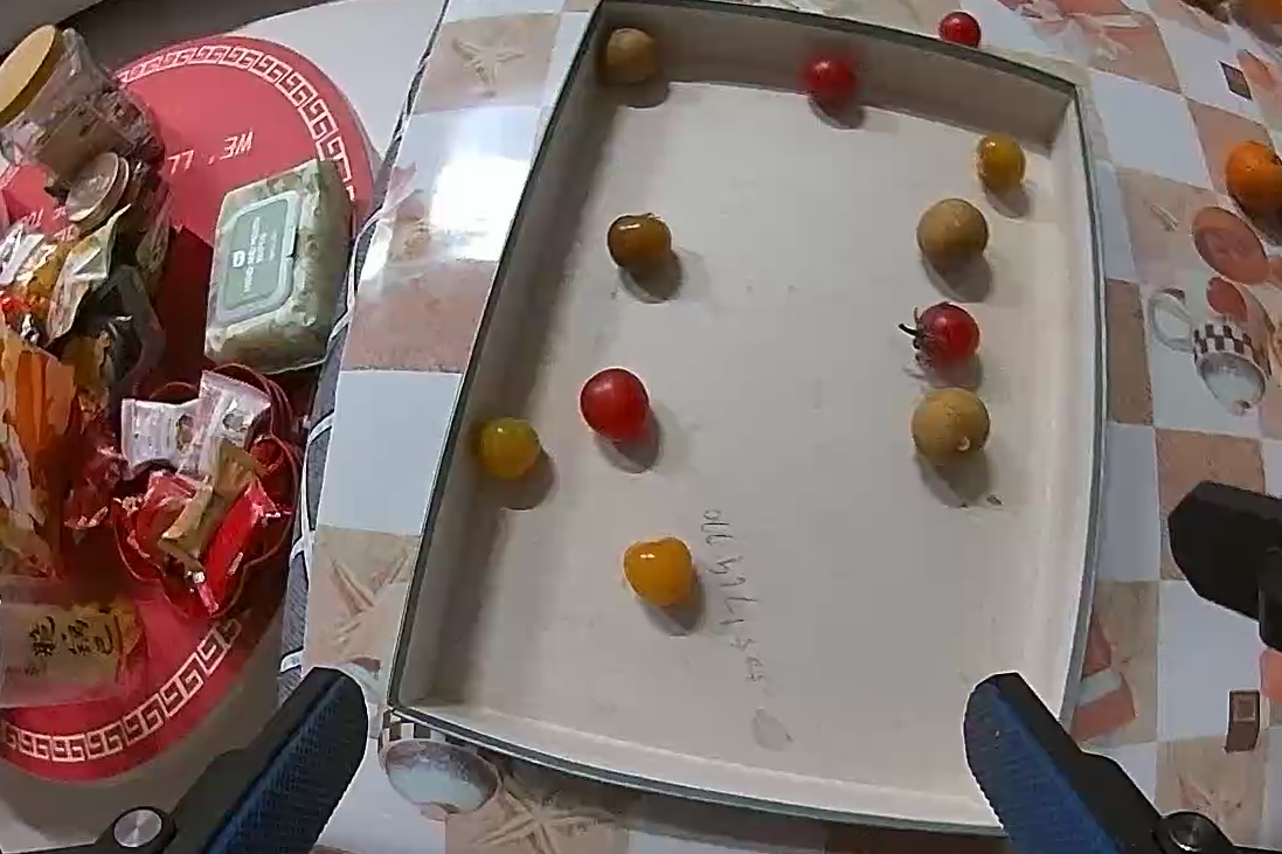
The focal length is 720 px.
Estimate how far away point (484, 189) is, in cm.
27.8
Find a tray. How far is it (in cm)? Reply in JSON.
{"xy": [865, 584], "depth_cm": 23.1}
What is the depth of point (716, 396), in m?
0.247
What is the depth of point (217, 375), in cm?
42.0
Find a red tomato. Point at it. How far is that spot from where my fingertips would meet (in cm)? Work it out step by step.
Where the fingertips would meet: at (660, 654), depth ~ 13.1 cm
Red tomato: at (611, 404), depth ~ 23.0 cm
Ahead = object depth - fingertip depth = 23.0 - 13.1 = 9.9 cm
Right of the fingertips ~ -1.6 cm
Down from the fingertips ~ -5.5 cm
Straight-line distance = sqrt(ahead**2 + right**2 + down**2) = sqrt(9.9**2 + (-1.6)**2 + (-5.5)**2) = 11.4 cm
